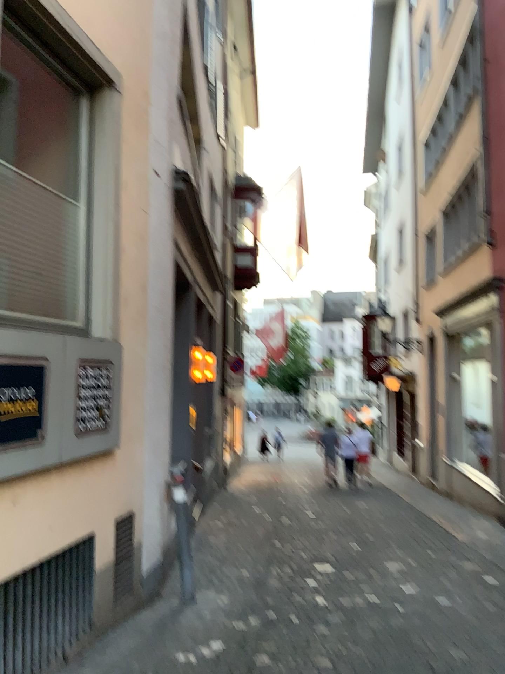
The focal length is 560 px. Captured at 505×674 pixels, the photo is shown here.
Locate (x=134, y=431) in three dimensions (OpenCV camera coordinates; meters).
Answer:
(-0.85, 0.73, 4.03)

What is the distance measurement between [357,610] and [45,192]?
3652mm

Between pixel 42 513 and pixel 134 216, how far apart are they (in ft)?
7.13

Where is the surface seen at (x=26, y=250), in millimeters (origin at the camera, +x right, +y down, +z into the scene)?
(-1250, -441, 3109)

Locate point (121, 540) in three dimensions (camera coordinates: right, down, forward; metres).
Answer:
(-0.89, 1.44, 3.84)

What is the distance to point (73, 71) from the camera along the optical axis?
11.9ft

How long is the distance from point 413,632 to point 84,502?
2.40m

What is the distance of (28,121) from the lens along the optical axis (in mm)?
3873

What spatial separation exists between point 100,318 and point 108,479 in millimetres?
1038

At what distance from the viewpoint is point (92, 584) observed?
3.43 m

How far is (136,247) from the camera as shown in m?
4.17

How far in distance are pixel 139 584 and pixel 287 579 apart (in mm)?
1366

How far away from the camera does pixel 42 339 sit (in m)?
2.95

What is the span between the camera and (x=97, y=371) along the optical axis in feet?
11.2

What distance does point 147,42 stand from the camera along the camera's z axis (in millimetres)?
4305

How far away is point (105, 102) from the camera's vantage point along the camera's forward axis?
3834 millimetres

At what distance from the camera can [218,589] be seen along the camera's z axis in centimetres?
457
